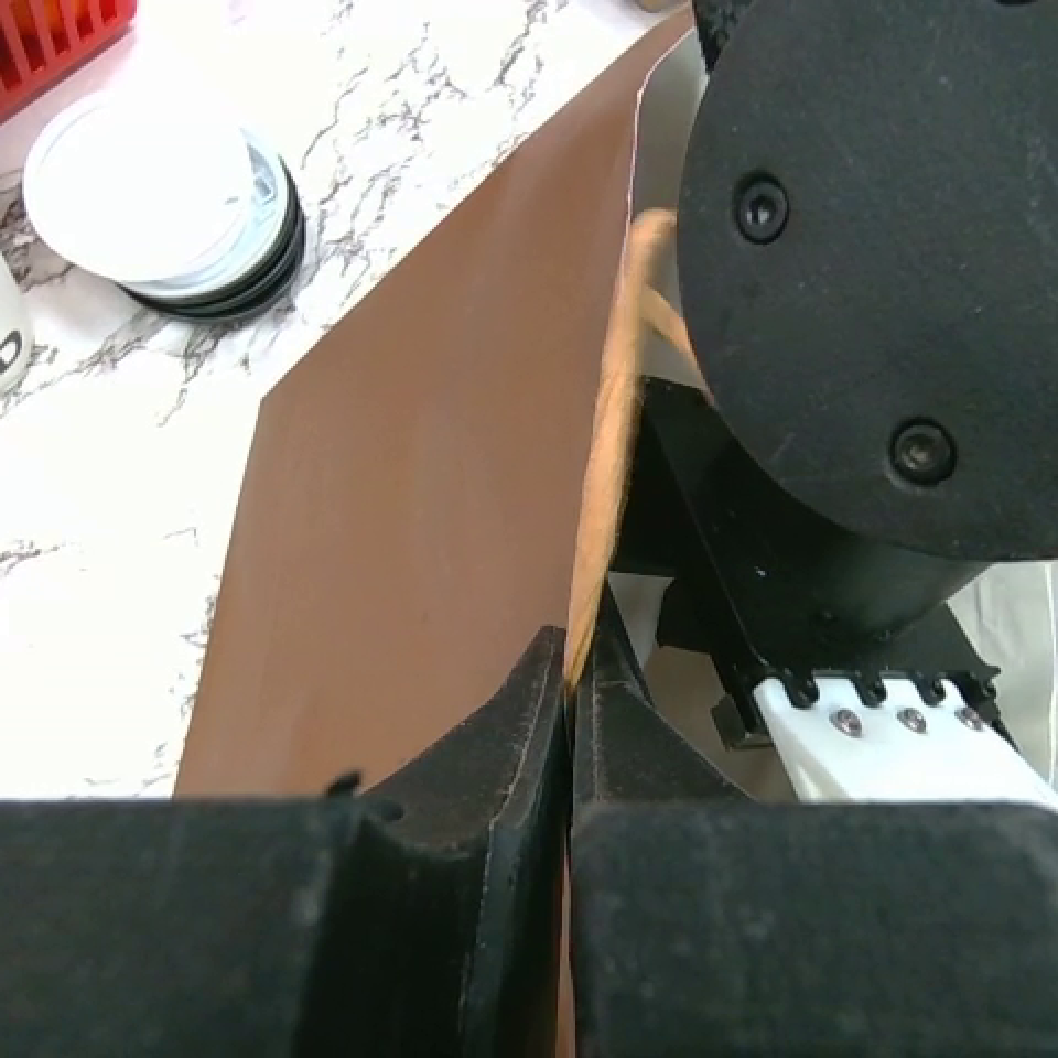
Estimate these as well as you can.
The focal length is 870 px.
### If someone blew on the lid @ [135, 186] from the side facing away from the middle of the photo, which way would it drift in the image, left or right?
right

### Which way, right or left, should the robot turn its wrist to bring the lid to the middle of the picture?
left

